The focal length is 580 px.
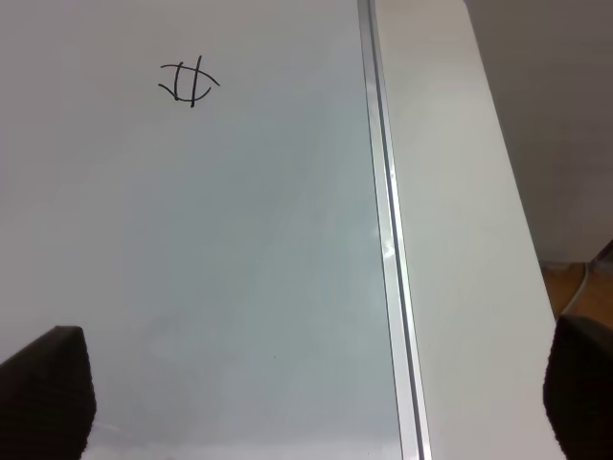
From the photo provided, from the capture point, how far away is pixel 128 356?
0.365m

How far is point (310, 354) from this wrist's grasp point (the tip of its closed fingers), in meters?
0.266

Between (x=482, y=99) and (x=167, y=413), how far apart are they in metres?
0.404

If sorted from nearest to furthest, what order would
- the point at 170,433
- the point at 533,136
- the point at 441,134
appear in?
1. the point at 170,433
2. the point at 441,134
3. the point at 533,136

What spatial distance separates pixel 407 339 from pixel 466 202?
142 mm

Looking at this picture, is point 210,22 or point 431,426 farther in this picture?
point 210,22

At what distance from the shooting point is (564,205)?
117.9 centimetres

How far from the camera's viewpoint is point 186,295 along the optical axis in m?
0.395

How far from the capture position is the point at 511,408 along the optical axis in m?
0.378

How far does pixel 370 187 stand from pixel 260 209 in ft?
0.307

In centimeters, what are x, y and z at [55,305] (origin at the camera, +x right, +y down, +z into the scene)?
(-16.3, 4.8, 37.8)

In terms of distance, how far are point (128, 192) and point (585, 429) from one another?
15.35 inches

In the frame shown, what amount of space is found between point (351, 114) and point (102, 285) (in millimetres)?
260

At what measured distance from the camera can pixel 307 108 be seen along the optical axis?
52.1 cm

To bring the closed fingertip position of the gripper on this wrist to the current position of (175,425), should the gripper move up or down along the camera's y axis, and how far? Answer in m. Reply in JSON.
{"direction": "down", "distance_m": 0.084}

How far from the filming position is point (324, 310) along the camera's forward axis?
15.86 inches

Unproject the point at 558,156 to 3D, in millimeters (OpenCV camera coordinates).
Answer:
(447, -132, 1052)

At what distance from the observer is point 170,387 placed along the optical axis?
35.6 cm

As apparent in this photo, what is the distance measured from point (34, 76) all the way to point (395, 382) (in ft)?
1.275

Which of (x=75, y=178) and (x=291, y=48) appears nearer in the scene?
(x=75, y=178)

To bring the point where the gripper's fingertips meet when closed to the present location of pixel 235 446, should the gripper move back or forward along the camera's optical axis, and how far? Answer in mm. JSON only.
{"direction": "forward", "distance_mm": 220}

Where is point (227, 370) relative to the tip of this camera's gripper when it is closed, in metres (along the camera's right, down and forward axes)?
(-0.053, 0.058, 0.248)

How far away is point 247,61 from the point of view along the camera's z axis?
549mm

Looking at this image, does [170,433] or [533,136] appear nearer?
[170,433]

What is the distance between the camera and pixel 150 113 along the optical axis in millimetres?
493

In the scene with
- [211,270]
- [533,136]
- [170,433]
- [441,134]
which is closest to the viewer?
[170,433]

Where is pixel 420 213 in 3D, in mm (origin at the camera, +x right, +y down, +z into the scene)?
(90, -14, 467)
